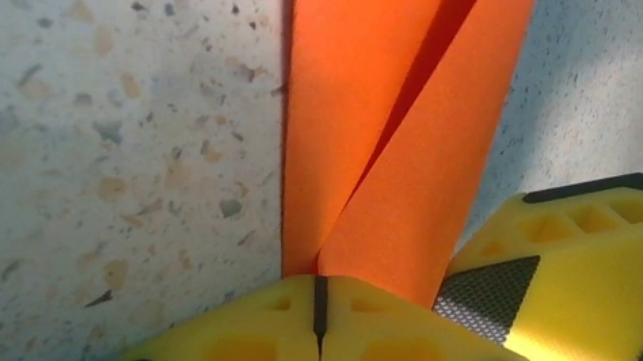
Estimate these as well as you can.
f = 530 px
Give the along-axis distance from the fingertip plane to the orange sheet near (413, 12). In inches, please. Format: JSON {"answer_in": 0.9}
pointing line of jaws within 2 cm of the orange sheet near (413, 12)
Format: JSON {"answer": false}
